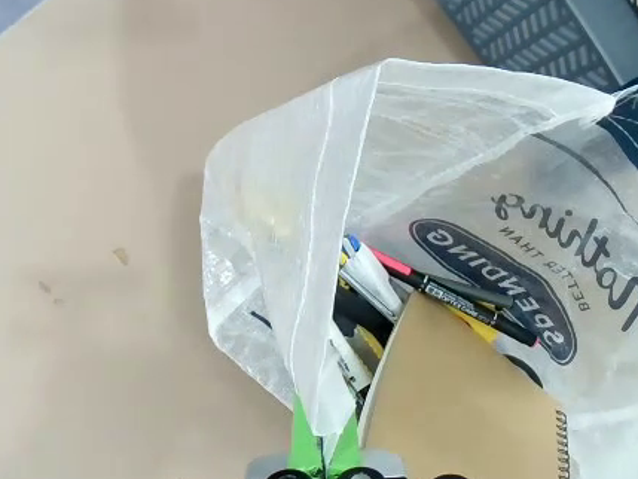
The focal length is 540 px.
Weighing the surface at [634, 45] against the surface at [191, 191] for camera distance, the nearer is the surface at [191, 191].
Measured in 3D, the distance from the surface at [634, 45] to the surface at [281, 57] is 34.4 cm.
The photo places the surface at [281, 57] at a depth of 37.4 cm.
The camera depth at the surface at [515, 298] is 31.8 cm.
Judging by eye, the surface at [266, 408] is 36.5 cm from the camera.
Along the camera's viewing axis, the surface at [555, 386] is 34.8 cm out.
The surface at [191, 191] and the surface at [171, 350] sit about 10.9 cm from each other.
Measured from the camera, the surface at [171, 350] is 35.4 cm away.
